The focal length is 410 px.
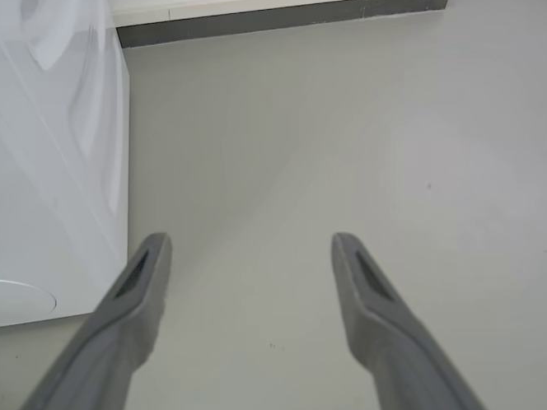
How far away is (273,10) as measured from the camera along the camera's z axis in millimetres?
838

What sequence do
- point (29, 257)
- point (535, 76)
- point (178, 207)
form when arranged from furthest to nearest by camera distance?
point (535, 76)
point (178, 207)
point (29, 257)

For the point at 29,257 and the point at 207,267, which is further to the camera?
the point at 207,267

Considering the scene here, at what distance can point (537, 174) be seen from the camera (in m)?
0.629

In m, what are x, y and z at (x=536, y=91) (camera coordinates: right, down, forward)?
(0.464, -0.200, 0.752)

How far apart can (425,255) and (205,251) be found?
288 millimetres

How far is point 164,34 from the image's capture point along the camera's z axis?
83.2 centimetres

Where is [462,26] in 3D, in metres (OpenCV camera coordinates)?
(0.389, -0.369, 0.877)

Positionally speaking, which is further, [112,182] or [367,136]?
[367,136]

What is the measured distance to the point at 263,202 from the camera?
0.594m

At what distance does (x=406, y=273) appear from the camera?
52.3 cm

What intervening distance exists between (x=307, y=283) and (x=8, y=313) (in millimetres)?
343

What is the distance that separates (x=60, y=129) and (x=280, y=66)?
53.8 cm

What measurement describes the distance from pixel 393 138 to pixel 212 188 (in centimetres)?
30.1

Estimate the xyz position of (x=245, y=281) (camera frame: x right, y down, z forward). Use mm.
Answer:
(-37, 97, 514)

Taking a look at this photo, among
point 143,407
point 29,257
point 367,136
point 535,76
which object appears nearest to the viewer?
point 29,257

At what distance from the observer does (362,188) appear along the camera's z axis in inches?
23.96

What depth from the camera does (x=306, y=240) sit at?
55.2 cm

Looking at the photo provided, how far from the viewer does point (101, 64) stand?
0.547 meters

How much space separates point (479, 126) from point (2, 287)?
2.333 feet

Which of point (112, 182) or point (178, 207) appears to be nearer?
point (112, 182)

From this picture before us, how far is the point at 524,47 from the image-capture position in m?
0.836

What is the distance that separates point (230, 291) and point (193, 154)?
252 mm
